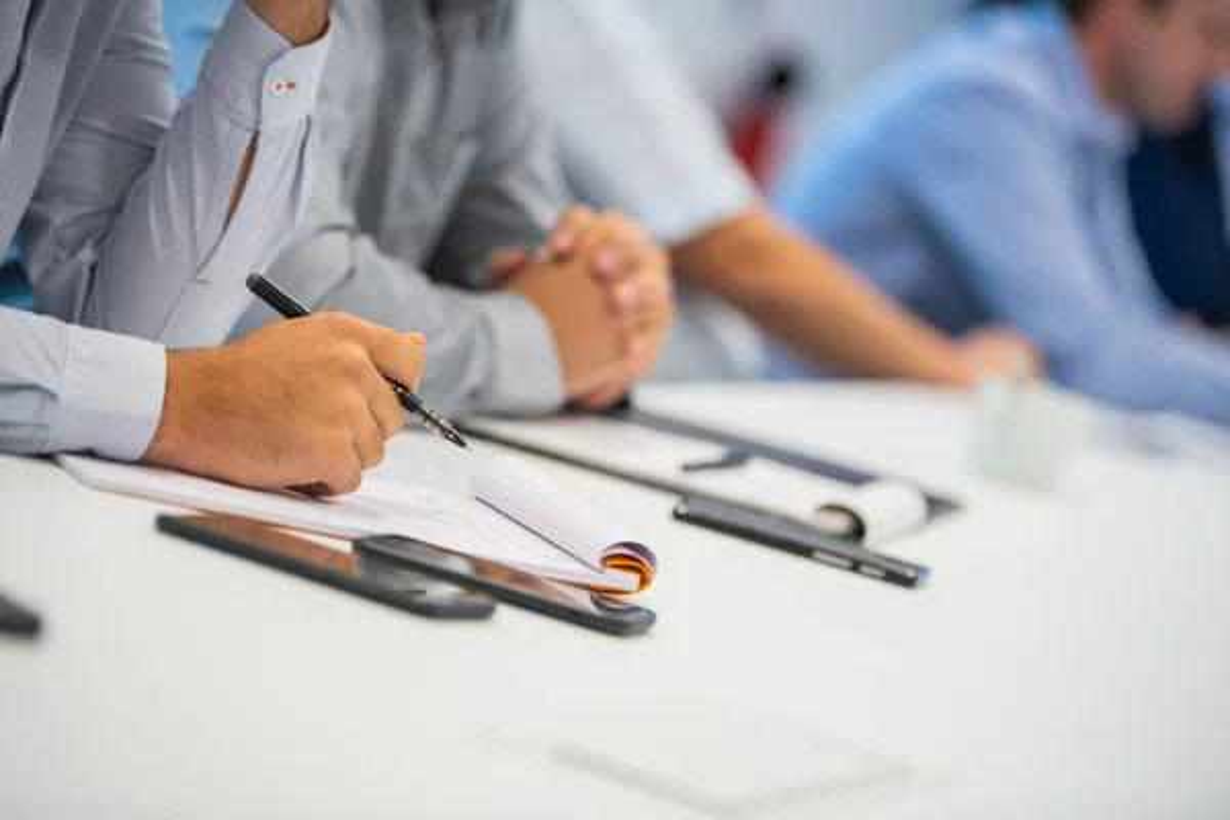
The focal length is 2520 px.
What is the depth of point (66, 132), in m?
1.12
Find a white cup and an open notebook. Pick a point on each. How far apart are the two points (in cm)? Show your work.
White cup: pixel (1028, 431), depth: about 150.0 cm
Open notebook: pixel (423, 513), depth: about 103.5 cm
Offset in the image plane: about 32.6 cm
Depth offset = 150.0 - 103.5 = 46.5 cm
Distance = sqrt(offset in the image plane^2 + depth offset^2) = sqrt(32.6^2 + 46.5^2) = 56.8 cm
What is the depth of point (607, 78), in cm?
176.9
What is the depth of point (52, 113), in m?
1.08
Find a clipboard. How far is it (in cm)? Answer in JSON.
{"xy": [698, 437], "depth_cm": 135.8}
